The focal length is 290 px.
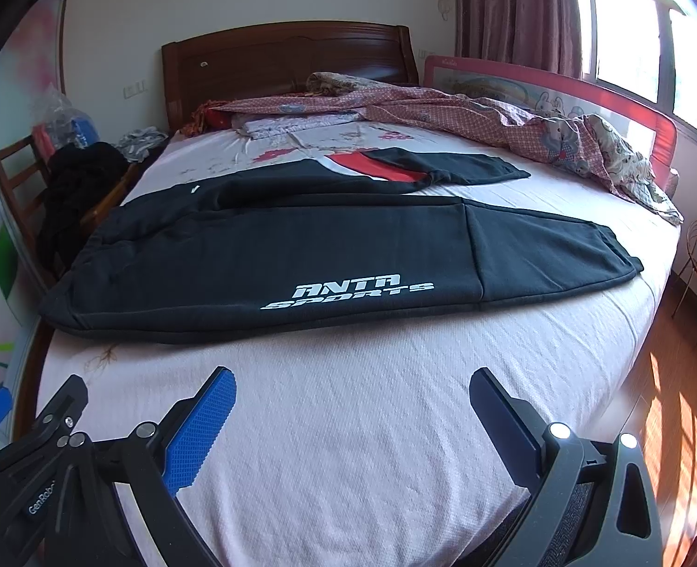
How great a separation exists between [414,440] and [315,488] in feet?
0.22

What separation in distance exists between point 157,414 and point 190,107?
183.7 cm

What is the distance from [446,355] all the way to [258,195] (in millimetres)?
308

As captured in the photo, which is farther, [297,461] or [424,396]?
[424,396]

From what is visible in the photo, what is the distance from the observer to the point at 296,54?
1.41m

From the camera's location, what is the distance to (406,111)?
0.92m

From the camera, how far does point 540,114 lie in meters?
0.99

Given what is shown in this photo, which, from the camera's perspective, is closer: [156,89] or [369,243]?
[369,243]

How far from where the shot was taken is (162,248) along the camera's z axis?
0.969 ft

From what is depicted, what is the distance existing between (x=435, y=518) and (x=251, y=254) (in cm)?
28.4

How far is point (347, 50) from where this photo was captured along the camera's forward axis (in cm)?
151.1

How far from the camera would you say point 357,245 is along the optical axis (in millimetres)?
303

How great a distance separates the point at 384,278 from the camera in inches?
10.17

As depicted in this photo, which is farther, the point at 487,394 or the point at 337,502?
the point at 337,502

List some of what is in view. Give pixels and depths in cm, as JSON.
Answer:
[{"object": "bed", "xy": [377, 421], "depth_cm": 16.8}]

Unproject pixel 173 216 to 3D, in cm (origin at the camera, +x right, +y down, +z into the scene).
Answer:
(-24.2, -9.4, 33.8)

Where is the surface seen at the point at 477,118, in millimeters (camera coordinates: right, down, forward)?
(398, -519, 725)

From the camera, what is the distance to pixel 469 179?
17.90 inches
